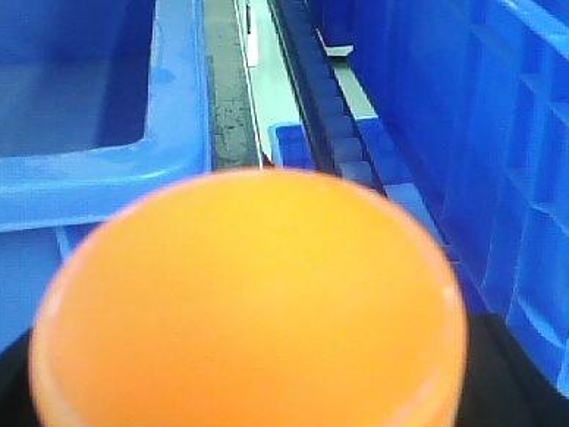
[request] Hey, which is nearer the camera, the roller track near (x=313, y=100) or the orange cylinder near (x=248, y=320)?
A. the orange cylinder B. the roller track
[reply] A. the orange cylinder
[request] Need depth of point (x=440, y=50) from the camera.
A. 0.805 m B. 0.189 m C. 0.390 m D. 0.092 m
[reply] C. 0.390 m
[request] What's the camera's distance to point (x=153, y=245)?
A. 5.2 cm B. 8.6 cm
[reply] B. 8.6 cm
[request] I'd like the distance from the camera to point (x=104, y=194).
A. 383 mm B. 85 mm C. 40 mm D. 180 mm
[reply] D. 180 mm
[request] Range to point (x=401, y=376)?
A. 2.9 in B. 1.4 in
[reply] A. 2.9 in
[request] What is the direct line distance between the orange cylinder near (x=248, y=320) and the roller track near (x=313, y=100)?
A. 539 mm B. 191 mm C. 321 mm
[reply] A. 539 mm
